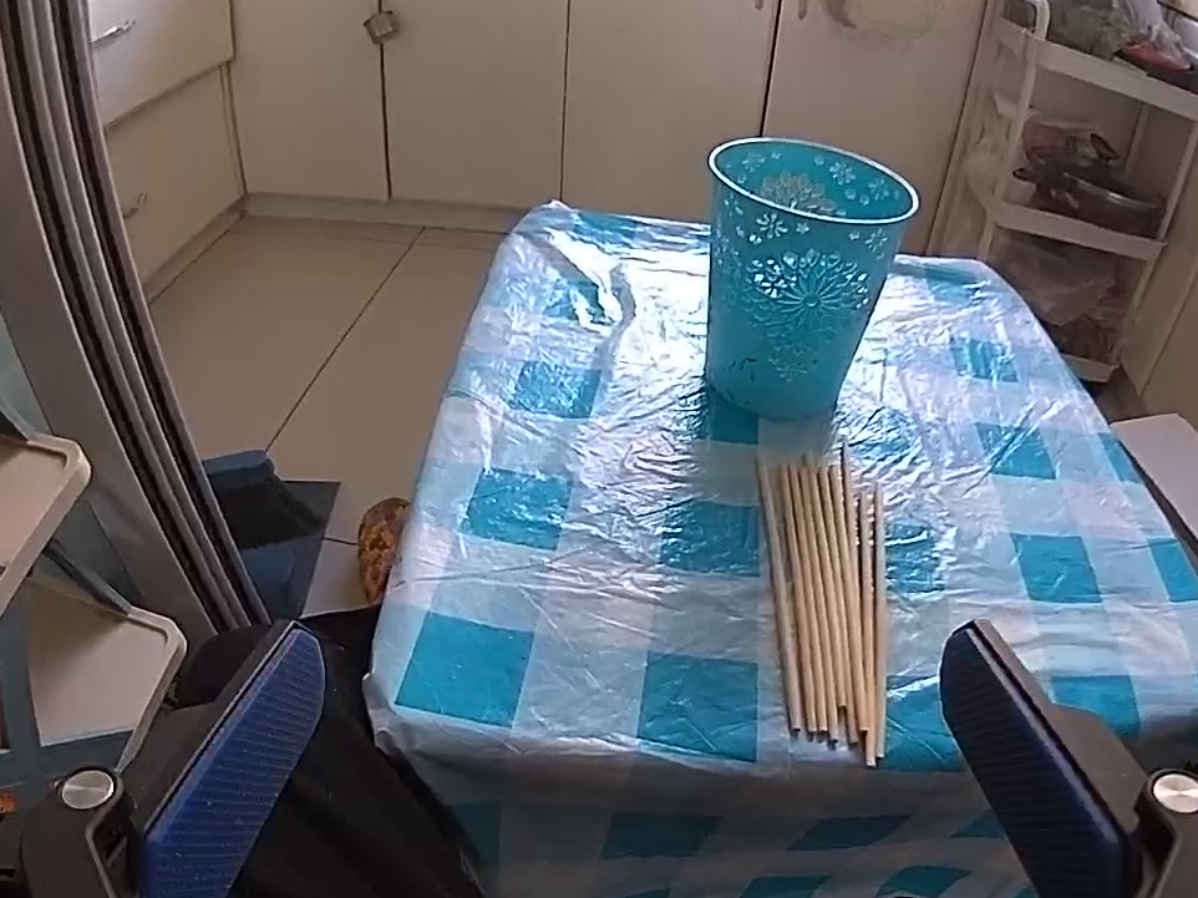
In terms of the image's left and right, which way does the upright turquoise perforated cup @ (802,277) go to reach the blue-and-white checked cloth @ (584,563)?
Answer: left
Is the upright turquoise perforated cup @ (802,277) narrow enough to fit between fingers that open to 0.15 m? Reply YES or NO.
Answer: YES.
can you tell me if the blue-and-white checked cloth @ (584,563) is down or up from the upright turquoise perforated cup @ (802,277) in the picture?
Answer: down
